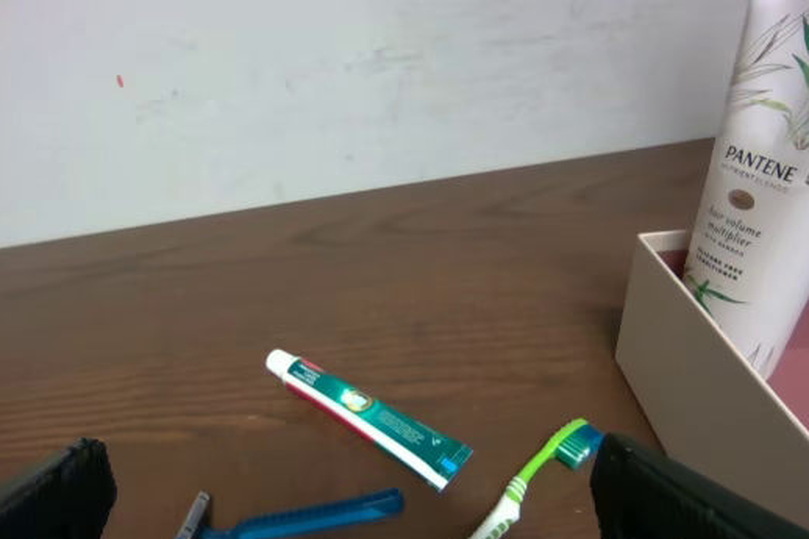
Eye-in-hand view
> Scanning the photo from top to bottom, do you reach the toothpaste tube near x=434, y=455 before the white Pantene bottle near x=764, y=232?
no
> If the frame were rotated by two half-turns, where would the toothpaste tube near x=434, y=455 sit relative to the white Pantene bottle near x=764, y=232, right or left?
left
> Does the white Pantene bottle near x=764, y=232 fall inside the left half of the frame?
no
